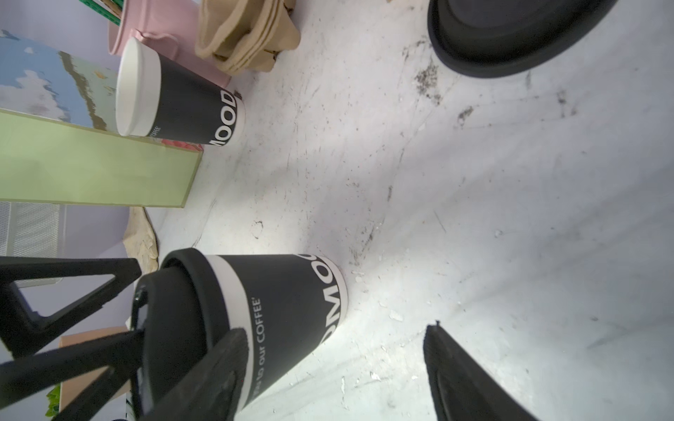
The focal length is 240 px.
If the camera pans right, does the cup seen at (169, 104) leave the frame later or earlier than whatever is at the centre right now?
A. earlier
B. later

A

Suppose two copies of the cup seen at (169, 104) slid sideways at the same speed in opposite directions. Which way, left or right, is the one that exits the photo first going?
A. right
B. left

B

